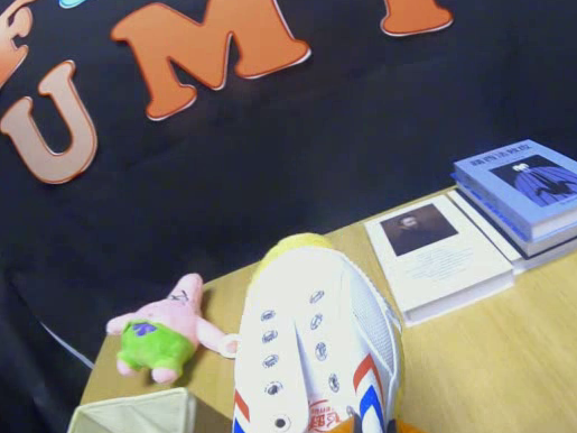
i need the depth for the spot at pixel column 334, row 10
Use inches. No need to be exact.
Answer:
It's about 25 in away.
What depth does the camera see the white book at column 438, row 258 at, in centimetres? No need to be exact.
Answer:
About 49 cm.
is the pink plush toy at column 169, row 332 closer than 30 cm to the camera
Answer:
No.
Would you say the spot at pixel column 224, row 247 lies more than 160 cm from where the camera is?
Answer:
No.
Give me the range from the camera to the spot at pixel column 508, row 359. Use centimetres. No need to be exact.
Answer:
32 cm from the camera.
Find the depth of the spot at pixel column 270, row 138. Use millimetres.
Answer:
Close to 766 mm.
